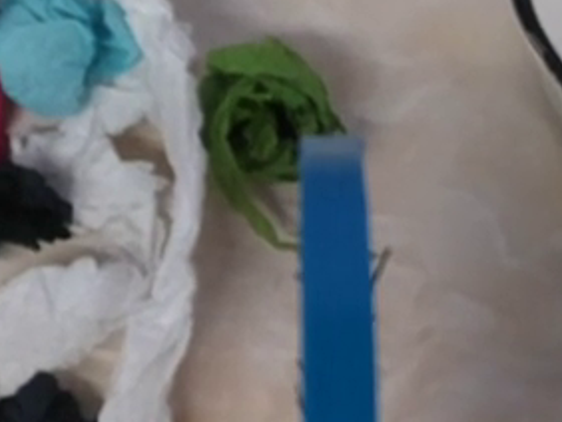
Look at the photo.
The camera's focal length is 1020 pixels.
- How far from point <495, 52> is point <6, 213>, in m?
- 0.128 meters.
- Please report the distance between the lens and point <128, 407>. Use m.
- 0.220 meters.
- Has point <6, 213> got more than 0.1 meters of space between it and the camera?
- Yes.
- In this picture, how far from the camera is point <222, 148>, in m?
- 0.233 meters.
- In three-dimensional space, how far apart are point <391, 383> and point <222, 148>, in m?
- 0.067 meters.
